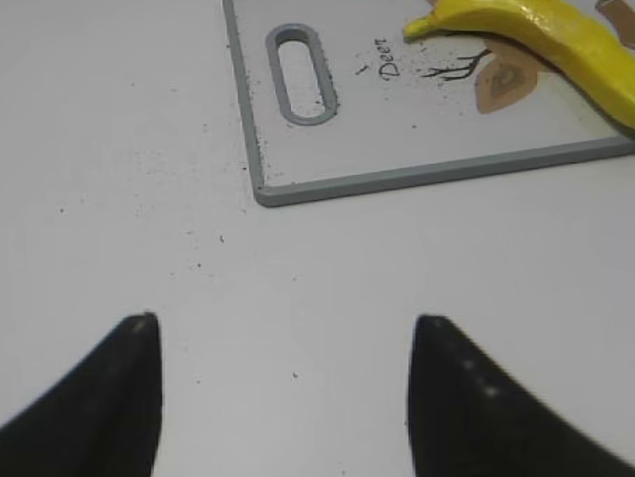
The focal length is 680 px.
Query: How far left/right must the TCP travel to sit in line with the cutting board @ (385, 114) in centimetres? Just the number. Use signs: + is right.
Result: 7.2
Query: how far ahead along the gripper direction is the cutting board
Measure in centimetres. Just the number.
Result: 35.3
